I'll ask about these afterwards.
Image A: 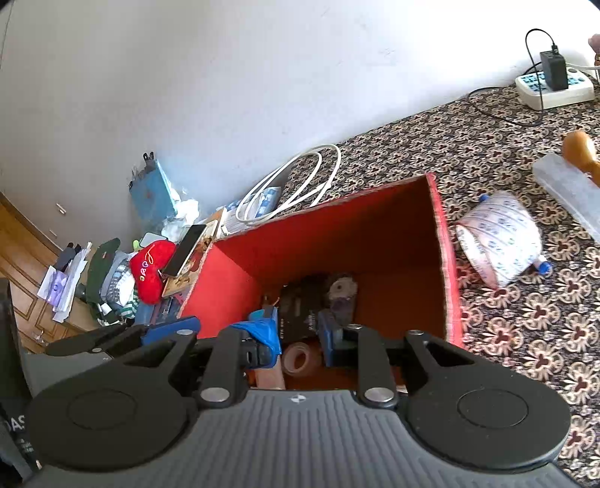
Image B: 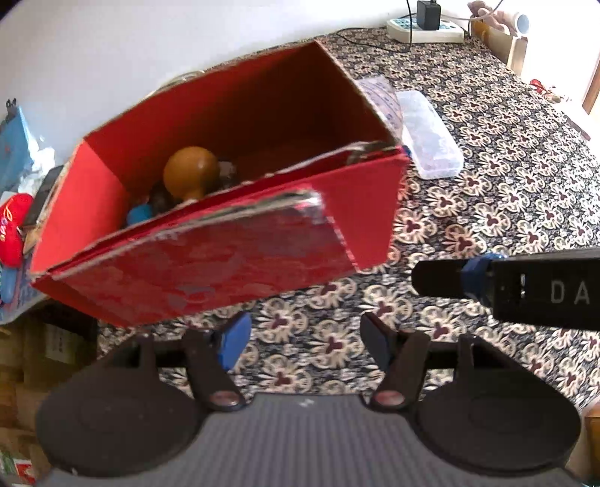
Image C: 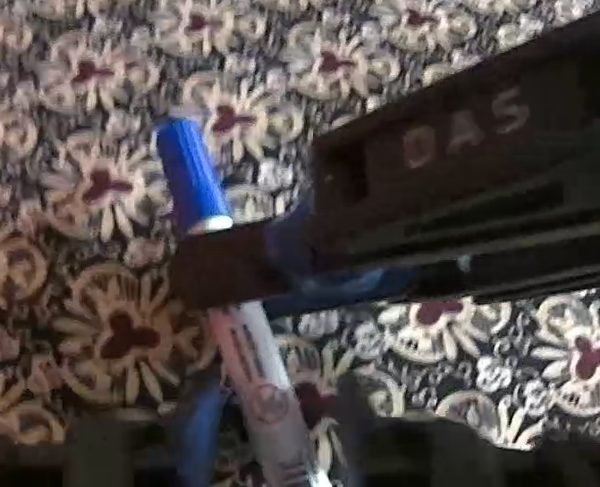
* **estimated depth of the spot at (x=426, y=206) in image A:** 239 mm.
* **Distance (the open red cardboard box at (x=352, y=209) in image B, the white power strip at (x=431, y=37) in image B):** 538 mm.
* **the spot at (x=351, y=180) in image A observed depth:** 499 mm.
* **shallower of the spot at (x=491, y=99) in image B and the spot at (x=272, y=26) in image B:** The spot at (x=491, y=99) in image B.
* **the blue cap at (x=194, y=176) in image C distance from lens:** 159 mm.
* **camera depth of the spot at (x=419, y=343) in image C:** 184 mm.
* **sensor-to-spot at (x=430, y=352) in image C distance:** 183 mm.
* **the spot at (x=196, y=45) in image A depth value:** 484 mm.
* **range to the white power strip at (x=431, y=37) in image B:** 411 mm.
